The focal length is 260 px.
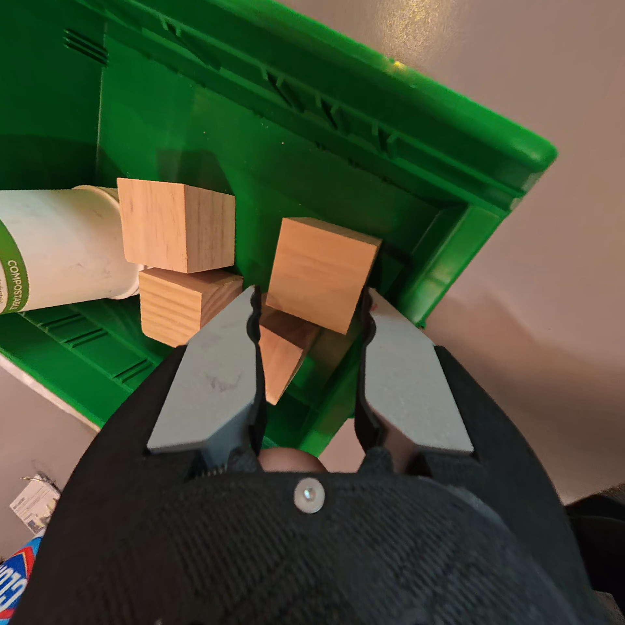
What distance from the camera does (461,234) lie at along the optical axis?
0.116 metres

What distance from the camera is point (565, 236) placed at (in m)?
0.144

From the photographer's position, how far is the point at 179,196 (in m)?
0.149

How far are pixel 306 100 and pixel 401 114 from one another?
0.046 metres

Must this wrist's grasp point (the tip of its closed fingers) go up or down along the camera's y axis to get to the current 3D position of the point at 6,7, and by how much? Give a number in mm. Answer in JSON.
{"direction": "up", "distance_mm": 149}

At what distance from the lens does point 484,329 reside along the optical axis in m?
0.172

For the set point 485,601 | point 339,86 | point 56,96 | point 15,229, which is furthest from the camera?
point 56,96

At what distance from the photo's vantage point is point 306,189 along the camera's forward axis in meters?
0.175

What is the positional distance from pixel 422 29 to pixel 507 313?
163 millimetres

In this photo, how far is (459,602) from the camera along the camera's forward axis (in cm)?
3.8

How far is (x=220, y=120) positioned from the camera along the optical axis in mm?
178

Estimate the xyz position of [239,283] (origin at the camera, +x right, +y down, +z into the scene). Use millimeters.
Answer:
(-58, -23, 207)

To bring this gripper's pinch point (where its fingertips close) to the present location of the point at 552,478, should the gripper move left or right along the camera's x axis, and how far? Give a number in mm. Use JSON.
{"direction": "right", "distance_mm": 174}

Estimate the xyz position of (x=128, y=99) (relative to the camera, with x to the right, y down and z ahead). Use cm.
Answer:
(-13.6, -15.7, 19.4)

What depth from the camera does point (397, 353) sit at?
0.292ft

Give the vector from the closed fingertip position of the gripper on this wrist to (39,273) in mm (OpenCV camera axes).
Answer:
(-160, -8, 1)

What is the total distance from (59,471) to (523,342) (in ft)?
2.287

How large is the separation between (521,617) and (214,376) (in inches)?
3.02

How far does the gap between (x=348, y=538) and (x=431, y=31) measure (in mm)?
210

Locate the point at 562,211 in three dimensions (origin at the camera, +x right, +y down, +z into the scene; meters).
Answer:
(0.134, -0.055, 0.141)

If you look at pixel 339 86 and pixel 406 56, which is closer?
pixel 339 86

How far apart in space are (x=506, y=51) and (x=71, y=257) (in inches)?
10.51

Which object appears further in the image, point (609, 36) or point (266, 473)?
point (609, 36)

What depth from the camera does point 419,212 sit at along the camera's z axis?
0.522 ft

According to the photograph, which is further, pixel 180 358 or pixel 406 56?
pixel 406 56

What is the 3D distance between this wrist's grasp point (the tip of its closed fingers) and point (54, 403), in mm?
465

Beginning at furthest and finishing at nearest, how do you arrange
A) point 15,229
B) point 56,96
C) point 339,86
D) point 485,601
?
point 56,96, point 15,229, point 339,86, point 485,601
